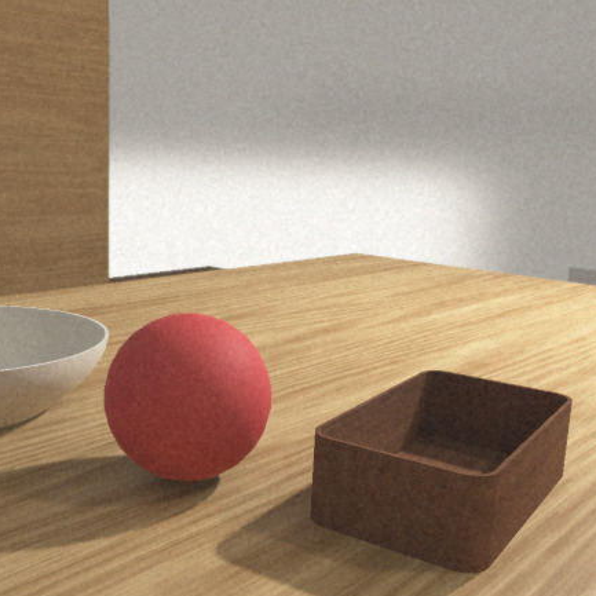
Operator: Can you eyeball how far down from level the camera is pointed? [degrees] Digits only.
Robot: 11
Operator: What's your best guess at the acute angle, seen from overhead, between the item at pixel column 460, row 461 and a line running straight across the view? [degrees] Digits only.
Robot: 59
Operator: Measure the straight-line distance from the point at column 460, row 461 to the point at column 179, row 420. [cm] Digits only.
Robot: 13.3
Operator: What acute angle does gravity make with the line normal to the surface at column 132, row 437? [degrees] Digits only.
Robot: 75
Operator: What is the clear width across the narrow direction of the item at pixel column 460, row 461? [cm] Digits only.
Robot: 6.3
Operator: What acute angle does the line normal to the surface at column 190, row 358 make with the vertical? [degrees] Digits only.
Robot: 49
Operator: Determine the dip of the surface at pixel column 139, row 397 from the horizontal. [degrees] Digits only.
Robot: 77
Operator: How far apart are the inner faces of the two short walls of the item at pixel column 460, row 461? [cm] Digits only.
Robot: 11.0
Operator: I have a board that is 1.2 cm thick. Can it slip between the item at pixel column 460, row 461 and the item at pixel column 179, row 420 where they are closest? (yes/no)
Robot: Yes
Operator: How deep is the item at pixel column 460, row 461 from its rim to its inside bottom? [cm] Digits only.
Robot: 3.2
